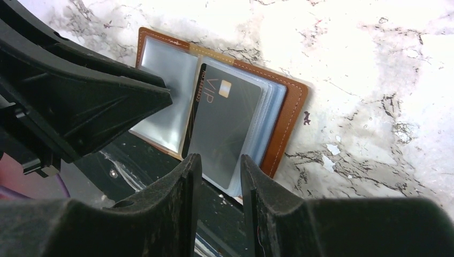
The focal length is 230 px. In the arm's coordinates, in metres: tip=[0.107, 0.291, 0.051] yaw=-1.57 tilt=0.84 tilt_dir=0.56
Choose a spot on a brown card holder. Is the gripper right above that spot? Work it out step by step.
Brown card holder: at (297, 88)
Going straight down, the gripper lands at: (239, 149)
Gap right in the image ~ 0.038 m
Gap up in the image ~ 0.045 m
Image right, in the arm's axes = (cos(yaw), sin(yaw)) = (cos(-1.57), sin(-1.57)) = (0.001, -1.000)
Image up, in the arm's axes = (-sin(yaw), cos(yaw)) = (1.000, 0.001)
Move = gap right * image right + gap up * image up = 0.038 * (0.001, -1.000) + 0.045 * (1.000, 0.001) = (0.045, -0.038) m
New position = tip + move = (0.107, 0.291) + (0.045, -0.038) = (0.152, 0.253) m
Length of the move = sqrt(0.045**2 + (-0.038)**2) = 0.059 m
Lined up (within 0.02 m)? 0.059 >= 0.02, so no
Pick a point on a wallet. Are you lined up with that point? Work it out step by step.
Wallet: at (184, 62)
Going straight down, the gripper lands at: (239, 149)
Gap right in the image ~ -0.058 m
Gap up in the image ~ 0.066 m
Image right, in the arm's axes = (cos(yaw), sin(yaw)) = (cos(-1.57), sin(-1.57)) = (0.001, -1.000)
Image up, in the arm's axes = (-sin(yaw), cos(yaw)) = (1.000, 0.001)
Move = gap right * image right + gap up * image up = -0.058 * (0.001, -1.000) + 0.066 * (1.000, 0.001) = (0.066, 0.058) m
New position = tip + move = (0.107, 0.291) + (0.066, 0.058) = (0.173, 0.349) m
Length of the move = sqrt(0.066**2 + 0.058**2) = 0.088 m
Lined up (within 0.02 m)? 0.088 >= 0.02, so no
